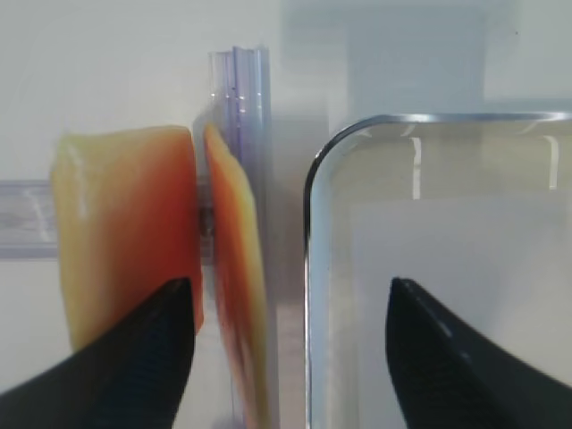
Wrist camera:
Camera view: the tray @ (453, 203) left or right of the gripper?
Right.
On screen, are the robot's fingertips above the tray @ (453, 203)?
No.
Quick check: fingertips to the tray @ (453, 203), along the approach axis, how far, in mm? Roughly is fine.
About 64 mm.
